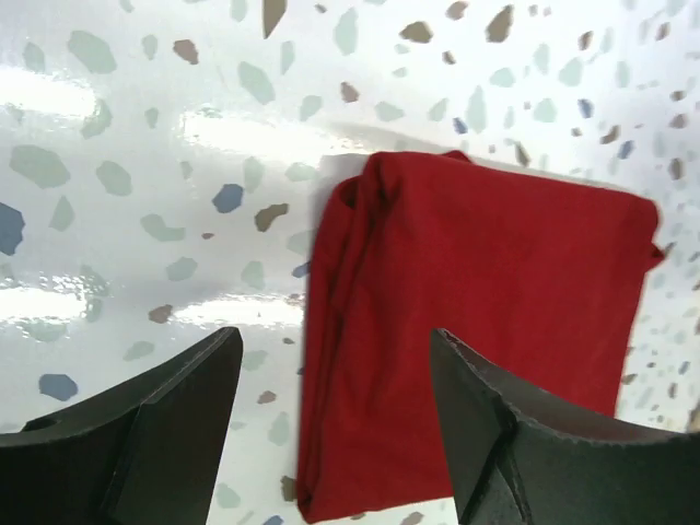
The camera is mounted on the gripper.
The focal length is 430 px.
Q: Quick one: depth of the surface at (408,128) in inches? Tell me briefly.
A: Approximately 9 inches.
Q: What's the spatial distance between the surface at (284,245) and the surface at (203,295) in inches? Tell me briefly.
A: Around 2 inches.
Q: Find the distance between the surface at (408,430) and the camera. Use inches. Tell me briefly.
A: Estimated at 10 inches.
